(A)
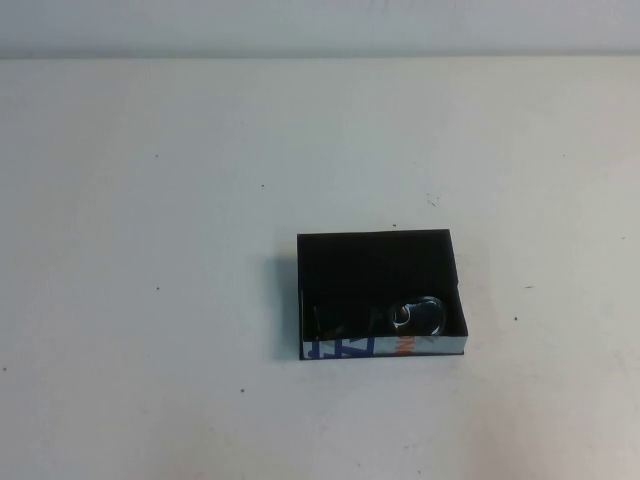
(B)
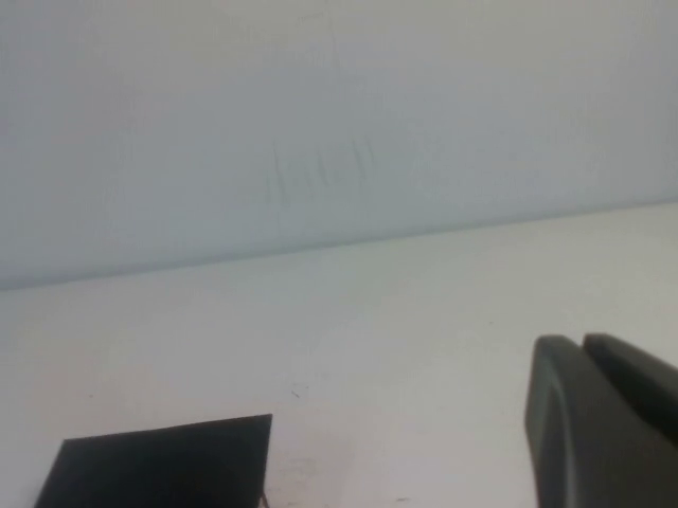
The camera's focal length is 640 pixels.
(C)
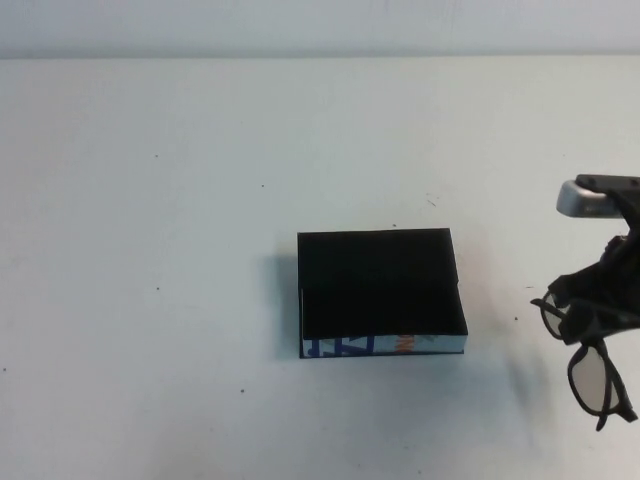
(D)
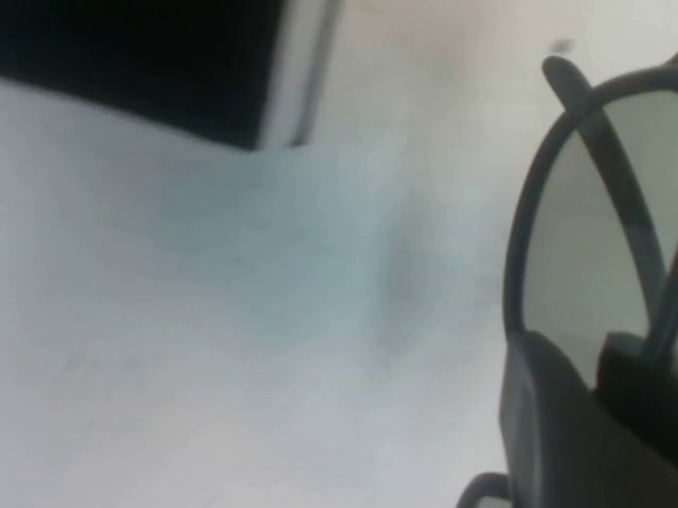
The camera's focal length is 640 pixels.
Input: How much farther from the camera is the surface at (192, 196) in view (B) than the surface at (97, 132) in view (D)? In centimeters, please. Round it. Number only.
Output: 60
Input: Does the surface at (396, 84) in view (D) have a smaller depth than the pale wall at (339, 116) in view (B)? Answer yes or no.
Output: Yes
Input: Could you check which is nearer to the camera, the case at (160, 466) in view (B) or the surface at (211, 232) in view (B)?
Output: case at (160, 466) in view (B)
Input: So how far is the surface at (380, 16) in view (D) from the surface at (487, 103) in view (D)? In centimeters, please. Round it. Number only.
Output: 4
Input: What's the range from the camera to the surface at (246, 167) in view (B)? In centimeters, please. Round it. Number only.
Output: 78
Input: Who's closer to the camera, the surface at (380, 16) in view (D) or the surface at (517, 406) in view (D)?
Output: surface at (517, 406) in view (D)
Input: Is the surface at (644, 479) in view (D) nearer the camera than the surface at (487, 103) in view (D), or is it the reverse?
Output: surface at (644, 479) in view (D)
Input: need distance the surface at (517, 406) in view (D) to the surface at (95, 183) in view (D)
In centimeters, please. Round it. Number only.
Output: 16
